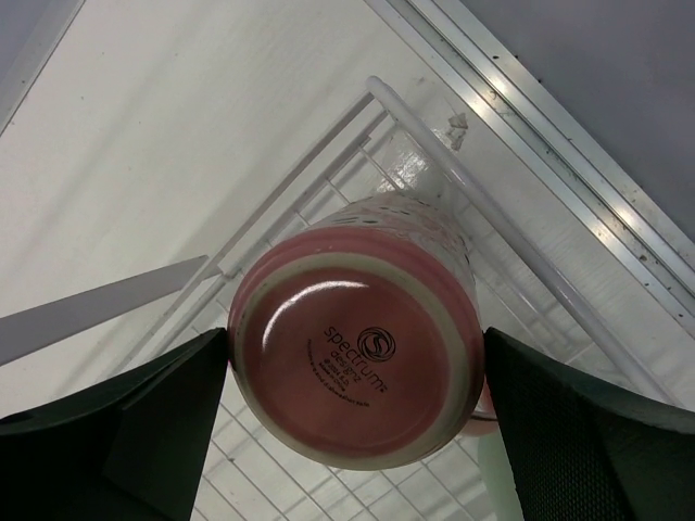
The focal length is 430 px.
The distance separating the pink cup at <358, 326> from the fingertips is 27 millimetres.
